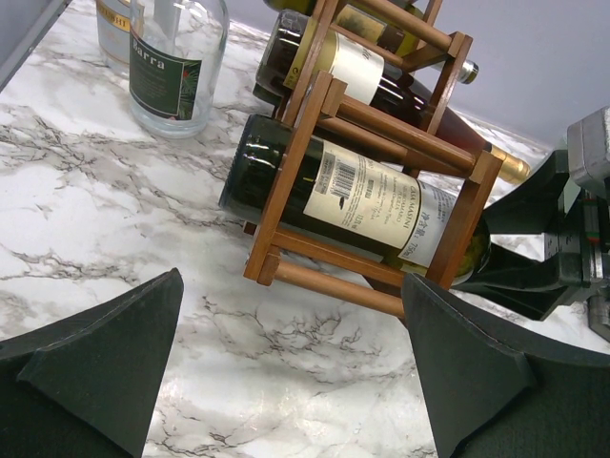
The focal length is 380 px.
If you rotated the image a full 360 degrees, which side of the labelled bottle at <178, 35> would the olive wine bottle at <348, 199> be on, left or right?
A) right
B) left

A

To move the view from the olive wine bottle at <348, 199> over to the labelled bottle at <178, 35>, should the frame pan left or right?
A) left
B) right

A

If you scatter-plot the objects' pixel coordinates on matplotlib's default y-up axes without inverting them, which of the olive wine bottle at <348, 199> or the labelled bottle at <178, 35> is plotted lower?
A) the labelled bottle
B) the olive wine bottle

A

